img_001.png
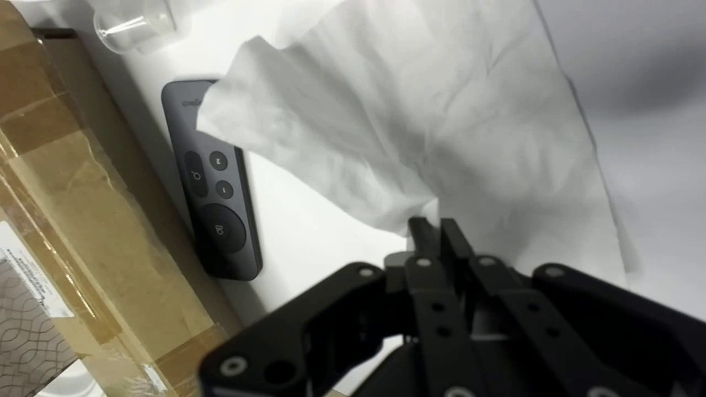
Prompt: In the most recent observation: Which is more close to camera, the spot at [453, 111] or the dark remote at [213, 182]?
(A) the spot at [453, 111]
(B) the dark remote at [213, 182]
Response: (A) the spot at [453, 111]

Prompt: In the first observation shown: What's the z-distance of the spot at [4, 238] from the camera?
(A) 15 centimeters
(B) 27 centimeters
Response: (B) 27 centimeters

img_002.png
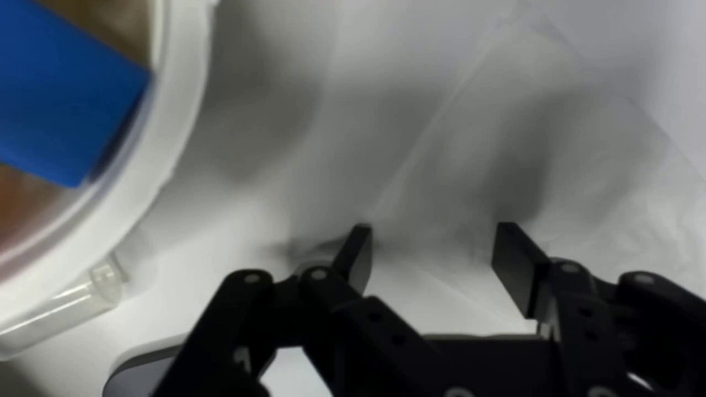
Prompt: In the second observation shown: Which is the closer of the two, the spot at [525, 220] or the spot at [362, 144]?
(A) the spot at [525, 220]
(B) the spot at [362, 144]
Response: (B) the spot at [362, 144]

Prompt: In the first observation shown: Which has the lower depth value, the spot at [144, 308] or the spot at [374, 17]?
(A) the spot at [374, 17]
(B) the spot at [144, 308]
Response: (A) the spot at [374, 17]

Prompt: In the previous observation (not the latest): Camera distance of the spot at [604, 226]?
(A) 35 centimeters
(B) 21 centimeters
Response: (B) 21 centimeters

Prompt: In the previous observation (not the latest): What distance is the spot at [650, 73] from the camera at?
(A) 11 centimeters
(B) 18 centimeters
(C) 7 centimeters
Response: (B) 18 centimeters

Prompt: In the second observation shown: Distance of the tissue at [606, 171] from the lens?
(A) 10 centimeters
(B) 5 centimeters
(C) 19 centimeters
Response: (C) 19 centimeters

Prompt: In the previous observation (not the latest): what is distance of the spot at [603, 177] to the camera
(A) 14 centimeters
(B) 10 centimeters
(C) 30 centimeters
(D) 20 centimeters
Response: (D) 20 centimeters

